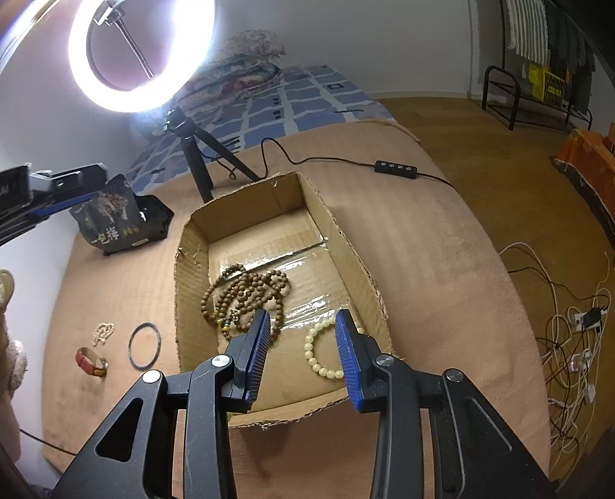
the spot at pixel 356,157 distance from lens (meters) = 0.391
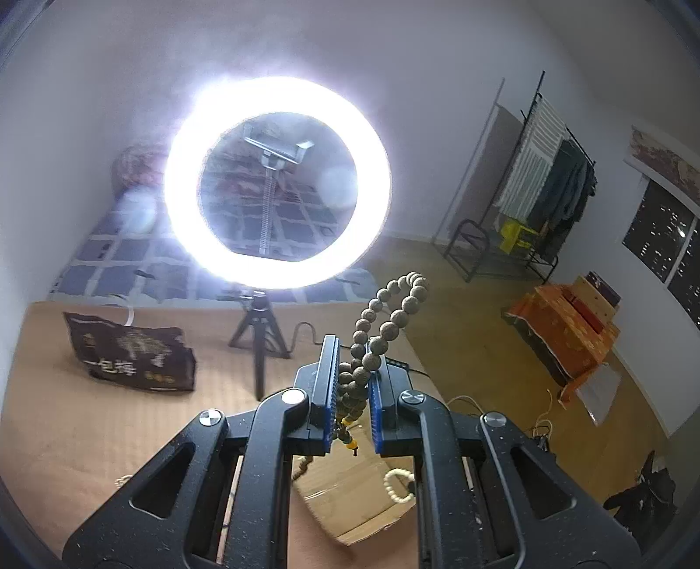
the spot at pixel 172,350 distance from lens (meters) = 0.331
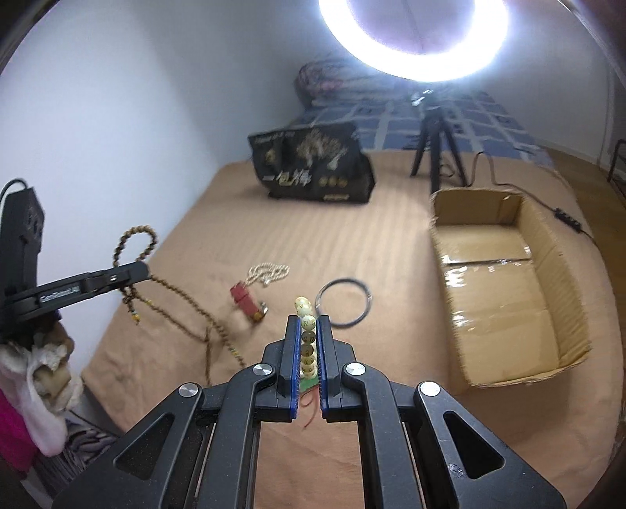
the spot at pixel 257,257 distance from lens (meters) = 0.406
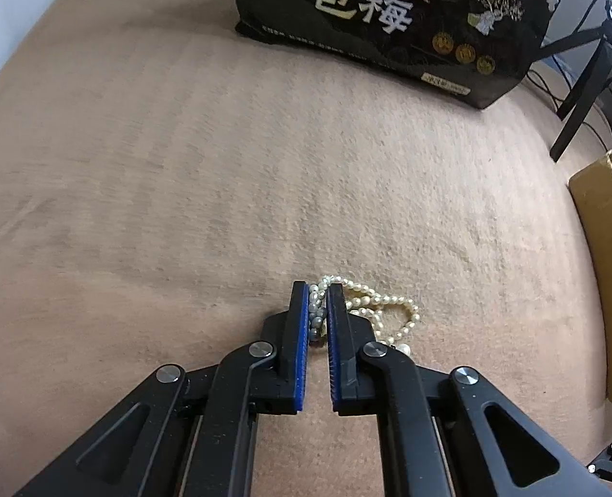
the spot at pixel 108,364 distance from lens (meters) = 0.109
